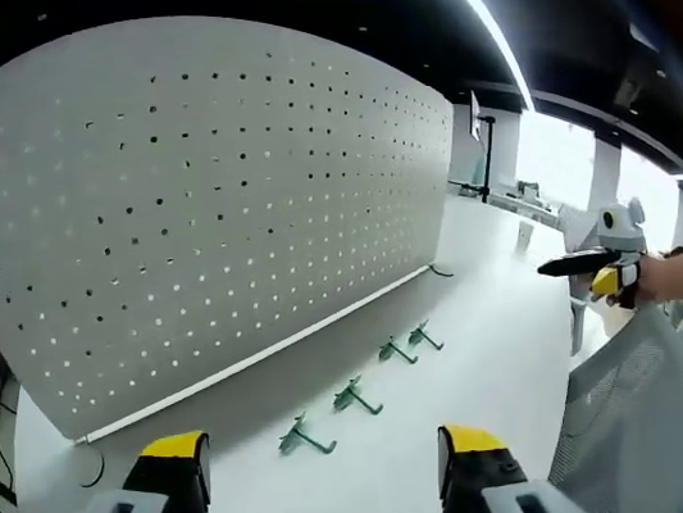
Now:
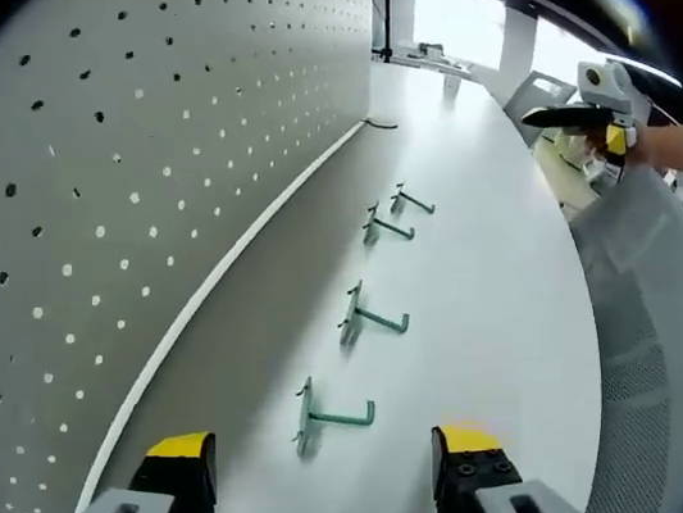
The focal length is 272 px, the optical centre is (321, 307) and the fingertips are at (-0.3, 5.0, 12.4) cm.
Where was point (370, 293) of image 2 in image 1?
[365, 387]
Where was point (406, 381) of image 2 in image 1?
[363, 441]
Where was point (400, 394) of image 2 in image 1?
[355, 446]
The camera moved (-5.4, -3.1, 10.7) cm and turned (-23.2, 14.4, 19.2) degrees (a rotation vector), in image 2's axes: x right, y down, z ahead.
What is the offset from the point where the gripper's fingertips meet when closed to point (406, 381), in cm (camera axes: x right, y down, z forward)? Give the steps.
Same point in image 1: (363, 441)
Lens distortion: large, but it has little effect on this depth
Corrected for the turn = (363, 441) rotated by (23.2, -14.4, -19.2) degrees = (314, 314)
Shift in x = 314 - 406 = -92 px
Pixels from centre = 314 - 321 = -7 px
Depth = (focal length * move right - pixels from centre * move ahead) / shift = (272 * (-5.4) - (-7) * 10.7) / (-92) = (-1468.8 - (-74.9)) / (-92) = -1393.9 / (-92) = 15.2 cm
Right of the camera ~ 5.1 cm
Down from the camera ~ 4.4 cm
Offset = (right, down, depth) - fingertips = (5.1, 4.4, 15.2) - (-0.3, 5.0, 12.4) = (5.4, -0.6, 2.8) cm
Between the fingers? no
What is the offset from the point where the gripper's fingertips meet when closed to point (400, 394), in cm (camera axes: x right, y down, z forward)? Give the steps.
Same point in image 1: (355, 446)
Lens distortion: large, but it has little effect on this depth
Corrected for the turn = (355, 446) rotated by (23.2, -14.4, -19.2) degrees = (308, 320)
Shift in x = 308 - 400 = -92 px
Pixels from centre = 308 - 321 = -13 px
Depth = (focal length * move right - pixels from centre * move ahead) / shift = (272 * (-5.4) - (-13) * 10.7) / (-92) = (-1468.8 - (-139.1)) / (-92) = -1329.7 / (-92) = 14.5 cm
Right of the camera ~ 4.5 cm
Down from the camera ~ 5.0 cm
Offset = (right, down, depth) - fingertips = (4.5, 5.0, 14.5) - (-0.3, 5.0, 12.4) = (4.8, 0.0, 2.1) cm
Between the fingers? no
